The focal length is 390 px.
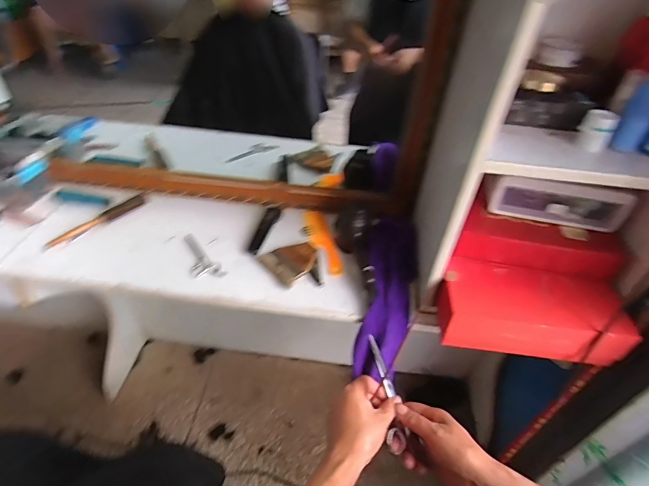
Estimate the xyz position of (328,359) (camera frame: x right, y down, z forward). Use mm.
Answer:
(14, 455, 1512)

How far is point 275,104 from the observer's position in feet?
5.649

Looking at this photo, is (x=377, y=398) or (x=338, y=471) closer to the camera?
(x=338, y=471)

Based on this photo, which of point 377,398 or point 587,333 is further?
point 587,333

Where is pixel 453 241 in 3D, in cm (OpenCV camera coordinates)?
(23.3, -0.3, 70.1)

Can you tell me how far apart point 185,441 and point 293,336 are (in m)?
0.499

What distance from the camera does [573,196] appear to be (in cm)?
73.2

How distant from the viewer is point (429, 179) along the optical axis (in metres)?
0.908

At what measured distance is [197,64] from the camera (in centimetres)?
173.5

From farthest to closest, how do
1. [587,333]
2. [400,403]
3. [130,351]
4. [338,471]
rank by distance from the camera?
1. [130,351]
2. [587,333]
3. [400,403]
4. [338,471]

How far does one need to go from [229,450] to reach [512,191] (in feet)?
3.855

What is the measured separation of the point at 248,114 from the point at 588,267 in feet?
4.885

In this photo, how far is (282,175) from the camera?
1129 mm

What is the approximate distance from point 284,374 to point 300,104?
3.714 feet

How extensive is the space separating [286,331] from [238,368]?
21.9 cm

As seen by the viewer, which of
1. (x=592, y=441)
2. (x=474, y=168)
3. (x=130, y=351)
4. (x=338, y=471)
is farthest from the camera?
(x=130, y=351)

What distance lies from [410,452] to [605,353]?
1.551 ft

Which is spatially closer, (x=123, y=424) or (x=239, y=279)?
(x=239, y=279)

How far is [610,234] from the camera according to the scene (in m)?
0.734

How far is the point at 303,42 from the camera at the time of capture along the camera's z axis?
5.669 feet

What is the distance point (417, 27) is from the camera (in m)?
1.375

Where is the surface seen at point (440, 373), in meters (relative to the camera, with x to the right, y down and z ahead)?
(0.467, 0.525, 1.551)

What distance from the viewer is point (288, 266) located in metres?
0.885
